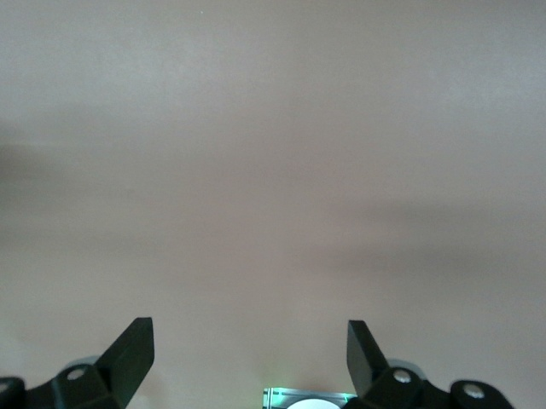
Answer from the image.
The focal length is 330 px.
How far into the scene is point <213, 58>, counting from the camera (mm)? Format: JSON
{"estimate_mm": 510}

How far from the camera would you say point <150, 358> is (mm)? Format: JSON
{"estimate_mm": 150}

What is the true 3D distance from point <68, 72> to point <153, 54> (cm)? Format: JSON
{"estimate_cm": 14.5}

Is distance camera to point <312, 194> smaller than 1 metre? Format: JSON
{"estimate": true}

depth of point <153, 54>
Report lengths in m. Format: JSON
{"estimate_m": 0.513}

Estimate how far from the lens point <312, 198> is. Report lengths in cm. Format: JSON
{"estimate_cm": 55.9}

